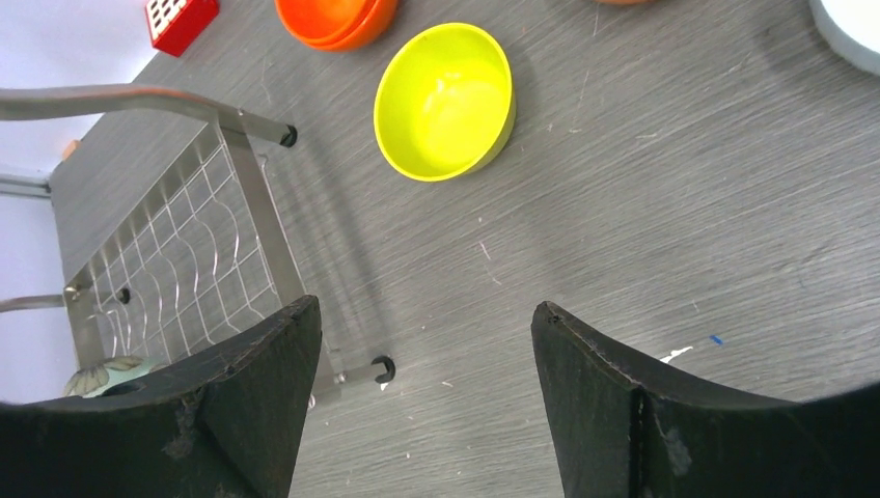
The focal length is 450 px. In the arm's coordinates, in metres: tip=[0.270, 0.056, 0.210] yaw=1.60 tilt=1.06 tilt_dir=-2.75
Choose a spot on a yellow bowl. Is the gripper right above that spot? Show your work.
Yellow bowl: pixel (444, 113)
Spot straight below the gripper: (577, 299)
Error right in the image ≈ -0.097 m
Error up in the image ≈ 0.149 m
Image right, in the arm's axes = (cos(yaw), sin(yaw)) = (cos(1.60), sin(1.60)) = (-0.029, 1.000)
Image up, in the arm's axes = (-sin(yaw), cos(yaw)) = (-1.000, -0.029)
Move = error right × image right + error up × image up = -0.097 × (-0.029, 1.000) + 0.149 × (-1.000, -0.029) = (-0.146, -0.101) m
New position = tip + move = (0.270, 0.056) + (-0.146, -0.101) = (0.124, -0.045) m
Length of the move = √((-0.146)² + (-0.101)²) = 0.178 m
Lined up (within 0.02 m)? 0.178 ≥ 0.02, so no
